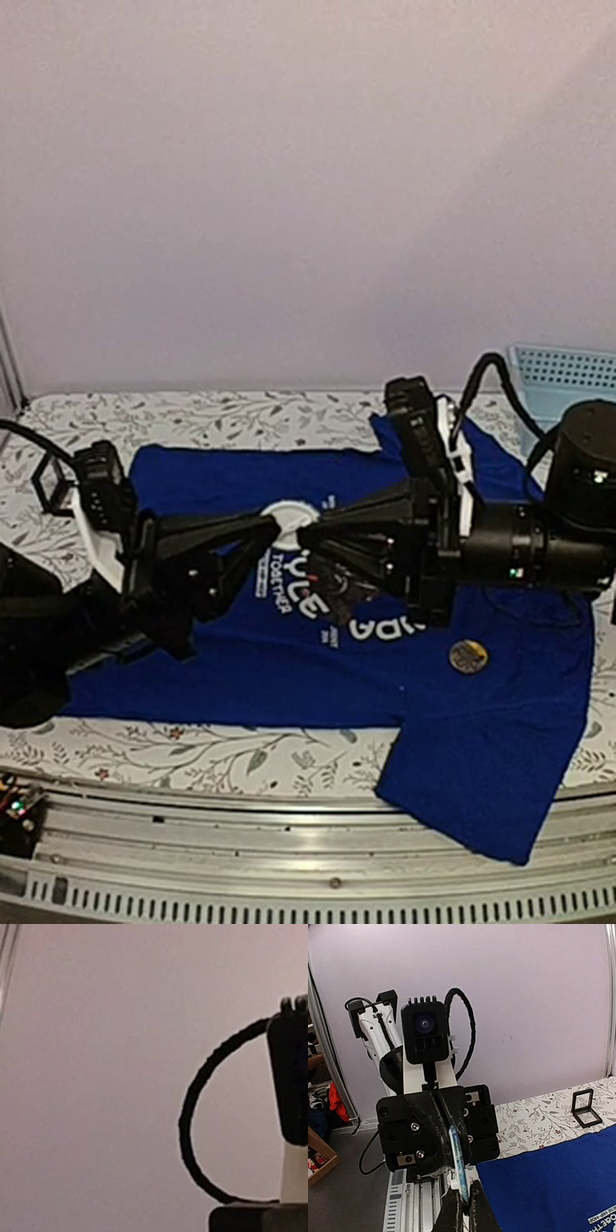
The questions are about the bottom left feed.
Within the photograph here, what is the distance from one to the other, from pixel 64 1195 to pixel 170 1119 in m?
0.231

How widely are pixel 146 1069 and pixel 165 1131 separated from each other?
10.7 cm

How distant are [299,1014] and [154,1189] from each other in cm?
65.7

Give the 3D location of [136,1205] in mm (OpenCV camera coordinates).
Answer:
(-32, 203, 798)

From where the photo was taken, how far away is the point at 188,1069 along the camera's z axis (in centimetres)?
79.9

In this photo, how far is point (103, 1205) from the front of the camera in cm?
82.0

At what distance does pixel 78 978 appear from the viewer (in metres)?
0.906

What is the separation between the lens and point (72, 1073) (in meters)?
0.879

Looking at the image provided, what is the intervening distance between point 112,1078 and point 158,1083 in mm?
84

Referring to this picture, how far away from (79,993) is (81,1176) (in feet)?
1.041

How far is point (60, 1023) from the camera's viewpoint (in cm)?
90.5

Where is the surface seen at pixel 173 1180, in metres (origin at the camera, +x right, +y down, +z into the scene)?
(0.028, 0.159, 0.781)

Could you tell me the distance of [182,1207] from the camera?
0.769 m

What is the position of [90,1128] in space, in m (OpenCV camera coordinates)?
(-0.108, 0.083, 0.850)

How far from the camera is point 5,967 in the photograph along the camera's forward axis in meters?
0.964

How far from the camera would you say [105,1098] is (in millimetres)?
847

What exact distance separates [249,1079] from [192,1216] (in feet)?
0.746

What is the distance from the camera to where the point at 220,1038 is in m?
0.787
